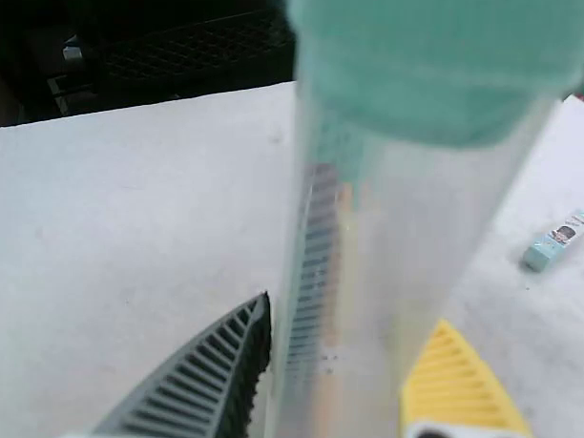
Judging from the image, how far is the point at (538, 154) from the point at (537, 374) (cm)?
Answer: 20.6 cm
Roughly how far is the point at (217, 36) from the point at (565, 258) in the actual scene (cm)?
Answer: 61.3 cm
From the camera, how far is the point at (93, 310) (cm)?
Answer: 27.2 cm
Check the photo: how much farther is the point at (538, 154) than the point at (565, 258) (cm)?
Answer: 8.3 cm
Please report how much more distance separates the camera from the point at (217, 36) than from the point at (562, 342). Measure in cm.
Answer: 46.8 cm
